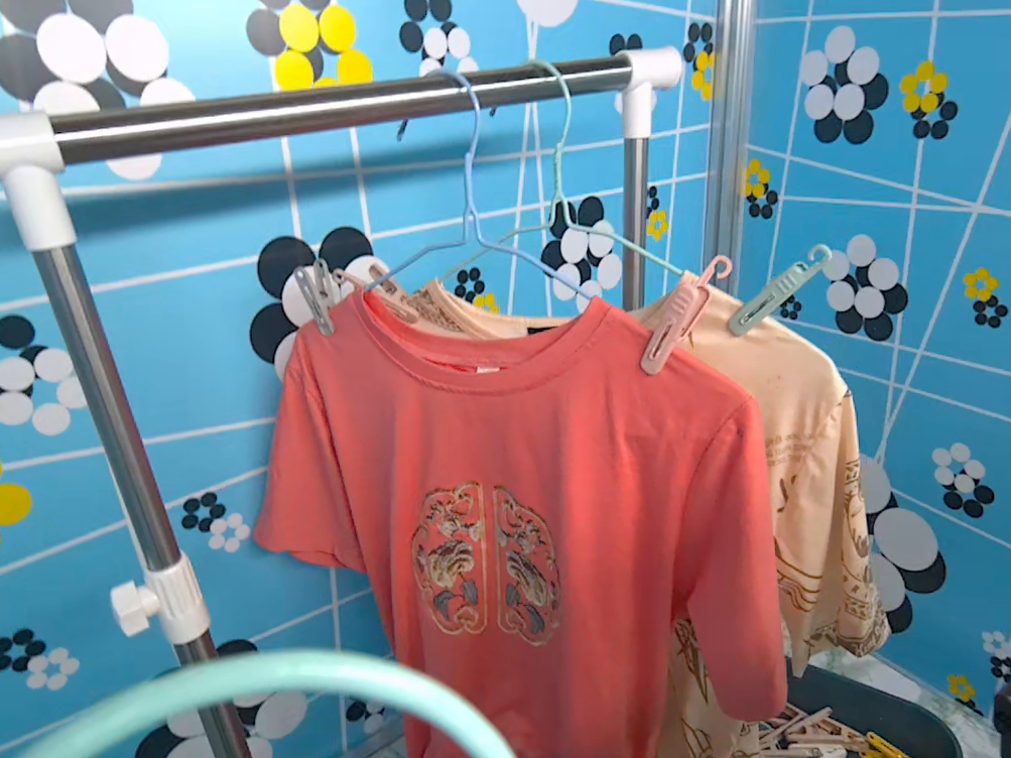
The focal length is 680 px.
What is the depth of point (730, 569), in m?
0.432
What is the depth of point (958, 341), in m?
0.750
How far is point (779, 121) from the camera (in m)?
0.849
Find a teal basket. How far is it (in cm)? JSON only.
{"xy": [877, 712], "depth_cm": 74.3}
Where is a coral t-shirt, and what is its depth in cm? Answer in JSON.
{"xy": [534, 489], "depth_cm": 50.1}
